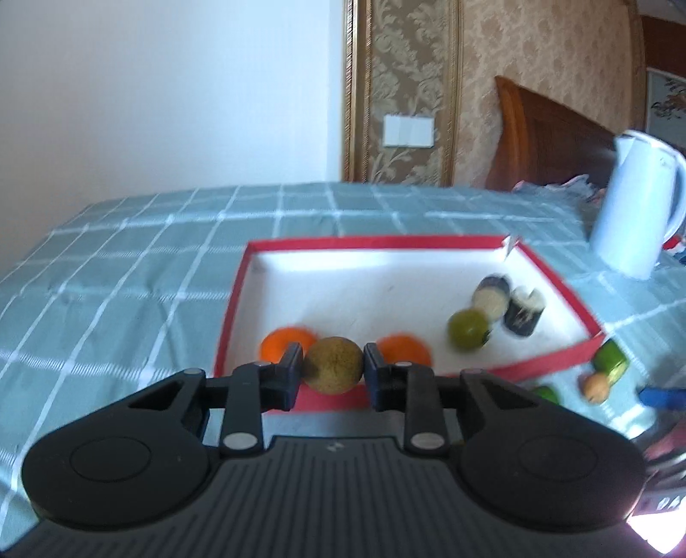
**Question:** How far is the surface at (569,241) from where the picture was taken?
**Answer:** It's roughly 44.9 centimetres from the lens.

**Question:** From the viewpoint of this shot, is the surface at (287,155) under 190 centimetres away? Answer yes or no.
**Answer:** Yes

**Question:** Give me the range from the camera to the surface at (513,300).
**Answer:** 24.7 centimetres.

**Question:** I'm trying to figure out how much farther back the surface at (439,13) is than the surface at (115,298). Any idea?
**Answer:** Estimated 41.0 centimetres.

**Question:** am i right that the surface at (180,89) is further from camera than the surface at (304,101)
Answer yes or no.
**Answer:** No

